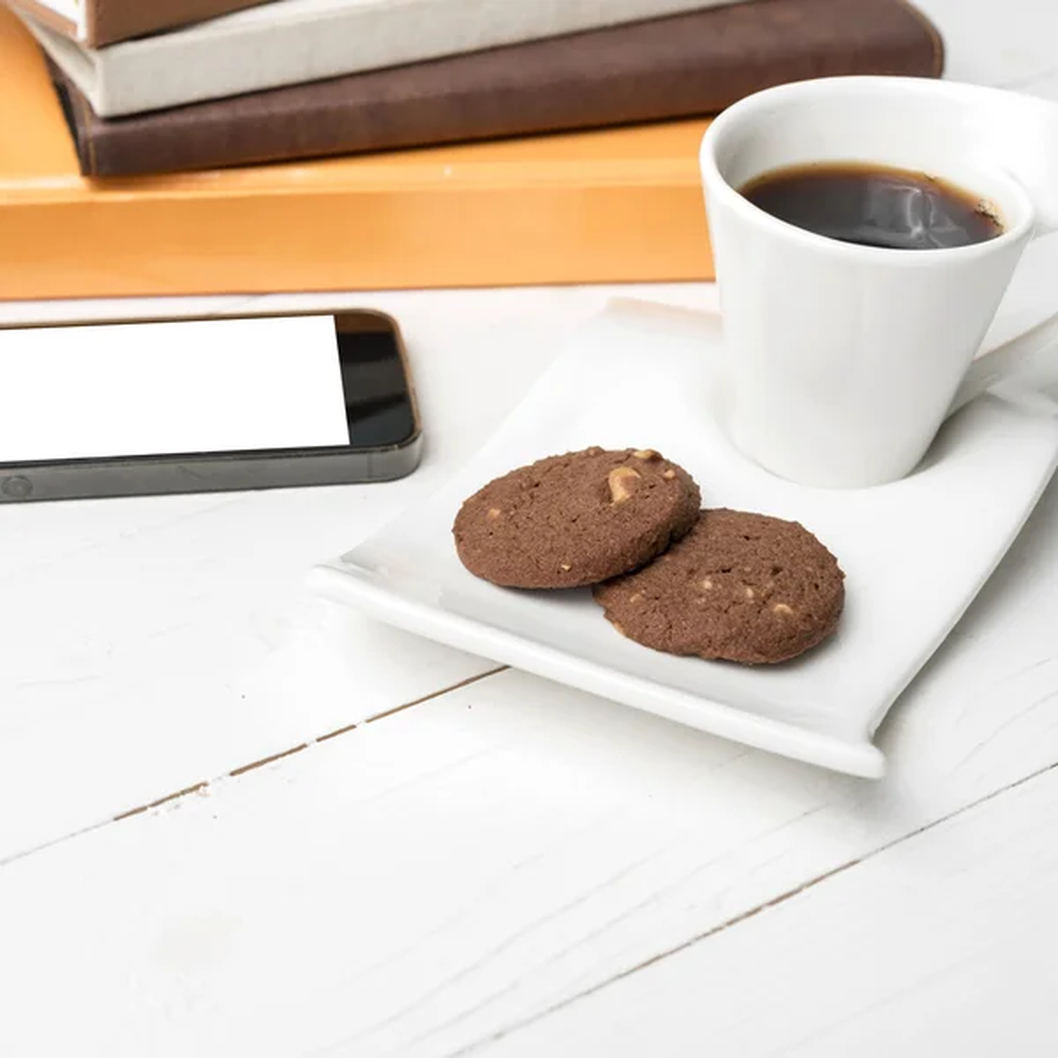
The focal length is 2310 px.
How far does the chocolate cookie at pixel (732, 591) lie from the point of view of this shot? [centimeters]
About 45.6 cm.

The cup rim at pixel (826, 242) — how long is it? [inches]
It measures roughly 2.8 in.

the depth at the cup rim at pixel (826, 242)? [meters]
Looks like 0.472 m.

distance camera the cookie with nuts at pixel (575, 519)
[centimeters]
I'd estimate 46.8 cm.

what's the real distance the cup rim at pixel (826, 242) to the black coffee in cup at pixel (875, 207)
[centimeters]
Around 5.2 cm.

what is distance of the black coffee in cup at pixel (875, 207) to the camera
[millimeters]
About 518 mm from the camera.

